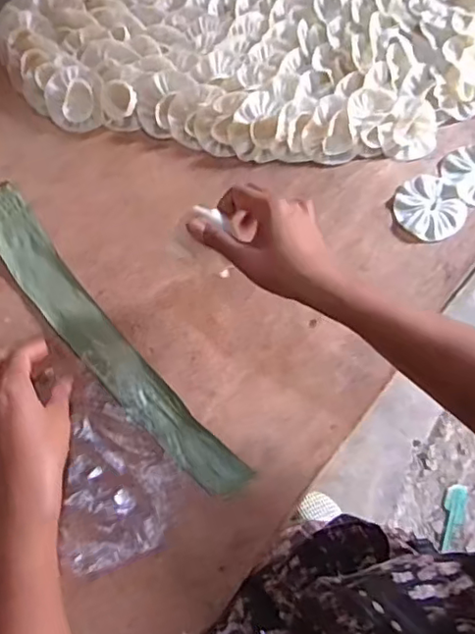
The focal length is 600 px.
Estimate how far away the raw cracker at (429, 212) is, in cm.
65.6
